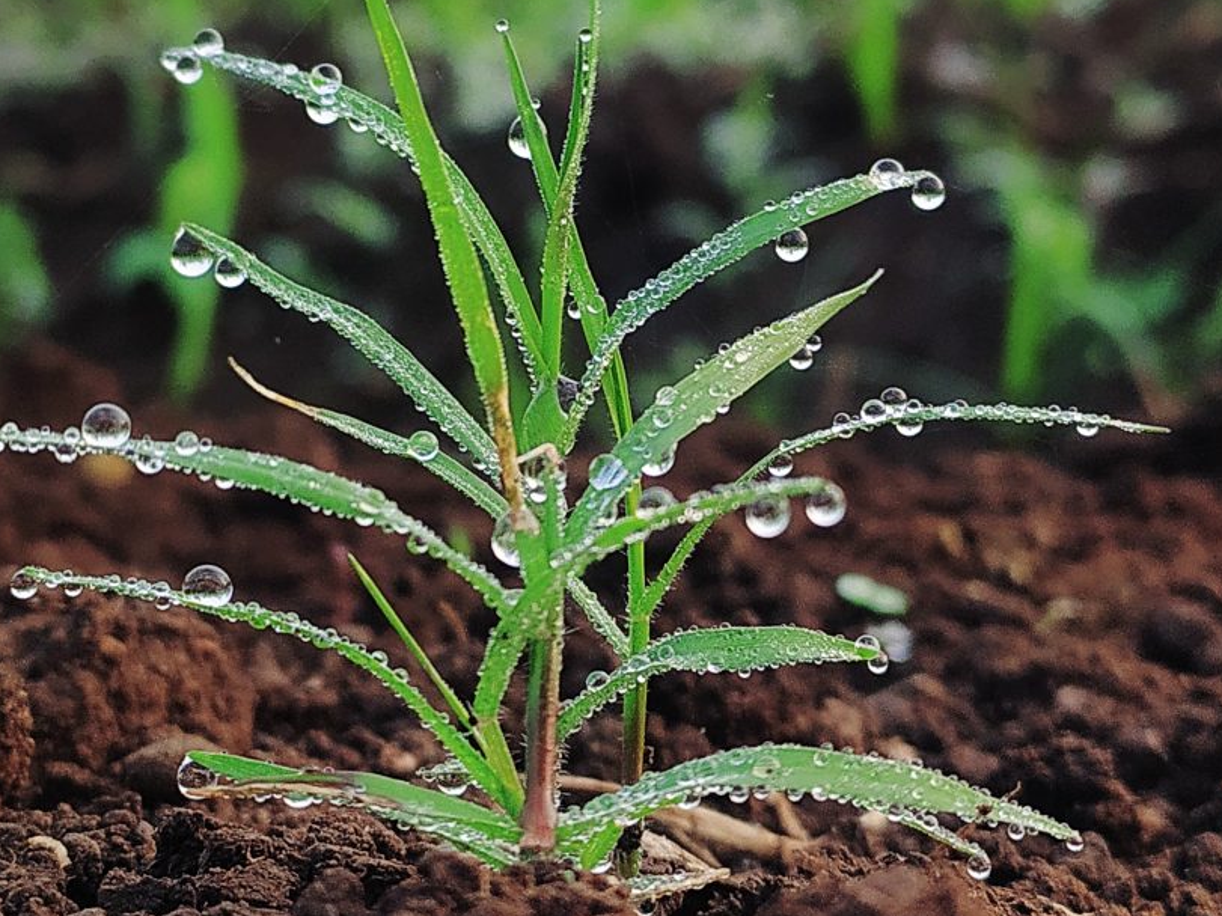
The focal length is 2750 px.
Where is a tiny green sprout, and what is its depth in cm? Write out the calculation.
Position in the image: (534, 487)
Edge pixels: (175, 71), (986, 870)
Apparent size = √((986 − 175)² + (870 − 71)²) = 1138 px
Physical size ≈ 9.5 cm
Depth = focal length × physical size ÷ apparent size = 2750 × 9.5 ÷ 1138 = 23.0 cm
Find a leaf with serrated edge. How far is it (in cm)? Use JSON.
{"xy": [237, 476], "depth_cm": 22.7}
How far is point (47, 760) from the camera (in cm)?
27.4
